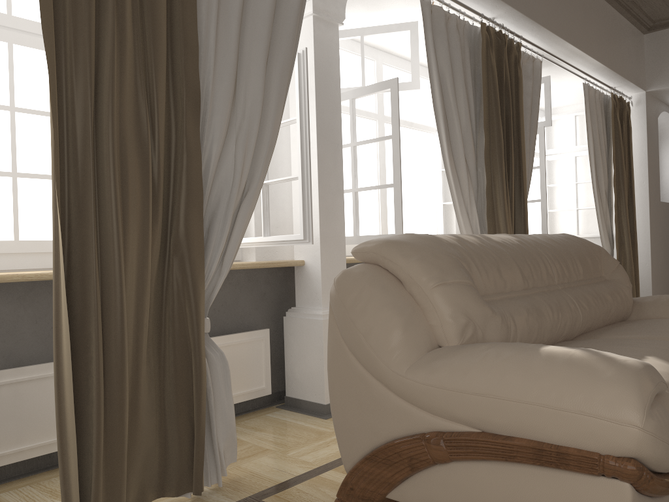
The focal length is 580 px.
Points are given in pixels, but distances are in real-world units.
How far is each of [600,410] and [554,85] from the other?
4.66 meters

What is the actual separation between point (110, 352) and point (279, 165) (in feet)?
5.99

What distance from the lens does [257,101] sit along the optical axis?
2249mm

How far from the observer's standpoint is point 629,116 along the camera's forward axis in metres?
5.55

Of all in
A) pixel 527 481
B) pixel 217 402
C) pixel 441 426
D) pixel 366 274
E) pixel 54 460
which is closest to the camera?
pixel 527 481

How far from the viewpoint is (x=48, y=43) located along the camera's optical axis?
5.35 ft

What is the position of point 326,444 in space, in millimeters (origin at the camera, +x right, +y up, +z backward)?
(-33, -846, -2539)

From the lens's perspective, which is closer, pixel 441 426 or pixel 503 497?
pixel 503 497

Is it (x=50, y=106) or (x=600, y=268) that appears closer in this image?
(x=50, y=106)

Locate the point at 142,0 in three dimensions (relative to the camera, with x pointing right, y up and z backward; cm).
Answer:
(-63, 81, -188)

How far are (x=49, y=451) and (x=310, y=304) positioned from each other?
1381 mm

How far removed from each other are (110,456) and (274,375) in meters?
1.58

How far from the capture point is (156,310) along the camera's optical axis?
1.98 metres

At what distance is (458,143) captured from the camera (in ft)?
11.0

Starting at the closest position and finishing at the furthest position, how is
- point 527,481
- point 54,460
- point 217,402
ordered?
point 527,481 → point 217,402 → point 54,460

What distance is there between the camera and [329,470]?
2.23 m

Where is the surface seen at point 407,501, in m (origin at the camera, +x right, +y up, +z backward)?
(0.22, -0.74, -1.72)

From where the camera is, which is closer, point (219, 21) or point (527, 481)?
point (527, 481)

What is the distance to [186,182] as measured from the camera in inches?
77.0

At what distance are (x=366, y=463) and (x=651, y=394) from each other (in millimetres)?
853

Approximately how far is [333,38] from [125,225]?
1.86m

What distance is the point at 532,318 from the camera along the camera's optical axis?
80.7 inches

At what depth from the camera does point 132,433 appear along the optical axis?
5.98 feet
